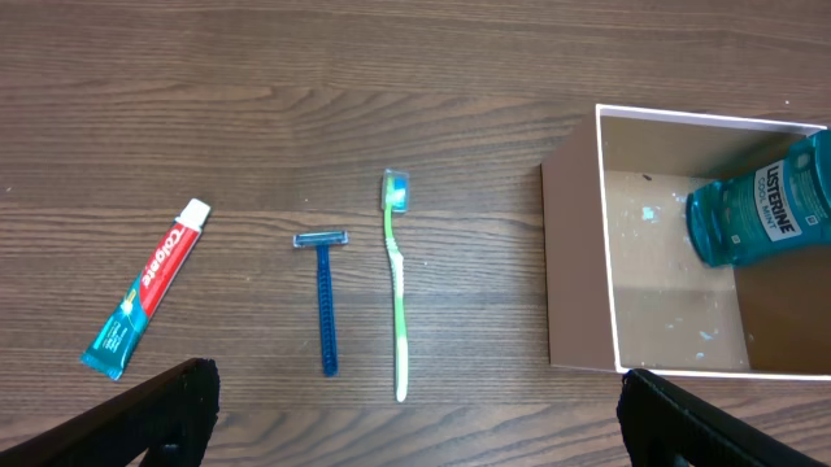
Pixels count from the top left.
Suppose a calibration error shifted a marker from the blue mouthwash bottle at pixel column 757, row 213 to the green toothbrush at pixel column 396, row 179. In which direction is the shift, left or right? left
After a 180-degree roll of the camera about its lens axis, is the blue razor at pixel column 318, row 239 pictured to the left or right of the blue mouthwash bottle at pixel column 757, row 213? right
